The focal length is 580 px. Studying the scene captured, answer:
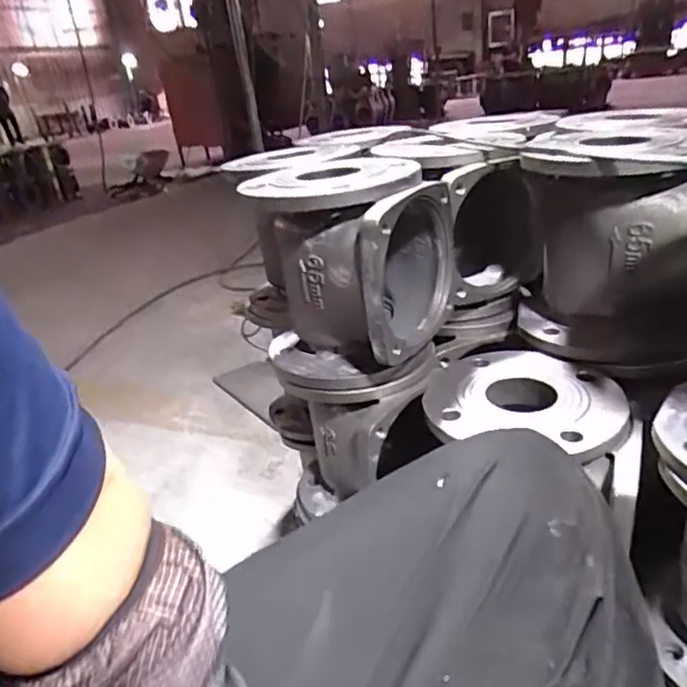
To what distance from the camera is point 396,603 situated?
12.30 inches

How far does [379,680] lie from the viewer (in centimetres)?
29.2

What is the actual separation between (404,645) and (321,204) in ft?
1.14

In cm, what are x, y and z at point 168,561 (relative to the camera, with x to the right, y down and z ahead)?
(-8.2, 10.2, 27.2)

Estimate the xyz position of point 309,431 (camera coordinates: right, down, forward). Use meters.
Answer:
(-0.051, 0.131, 0.859)

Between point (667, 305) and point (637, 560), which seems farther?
point (637, 560)

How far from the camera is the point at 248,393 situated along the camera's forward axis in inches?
56.14

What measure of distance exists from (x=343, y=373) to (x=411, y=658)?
1.053ft

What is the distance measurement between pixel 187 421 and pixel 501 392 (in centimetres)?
92.5

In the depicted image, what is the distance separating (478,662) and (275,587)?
0.12 m

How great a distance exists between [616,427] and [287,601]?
1.027ft

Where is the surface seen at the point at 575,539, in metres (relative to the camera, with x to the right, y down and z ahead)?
(0.130, 0.110, 0.324)

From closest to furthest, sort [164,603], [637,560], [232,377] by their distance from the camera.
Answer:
[164,603] → [637,560] → [232,377]

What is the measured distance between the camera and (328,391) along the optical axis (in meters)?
0.59

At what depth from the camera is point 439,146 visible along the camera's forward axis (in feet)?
2.15

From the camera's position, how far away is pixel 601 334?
578mm

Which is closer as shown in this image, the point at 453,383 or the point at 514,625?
the point at 514,625

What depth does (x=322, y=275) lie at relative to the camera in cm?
54.6

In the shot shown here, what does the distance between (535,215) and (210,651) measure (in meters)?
0.57

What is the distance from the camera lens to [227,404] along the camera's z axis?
141.9cm

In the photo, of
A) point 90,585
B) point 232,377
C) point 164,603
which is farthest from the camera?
point 232,377

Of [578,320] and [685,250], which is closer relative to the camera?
[685,250]

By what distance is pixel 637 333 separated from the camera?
0.55 m
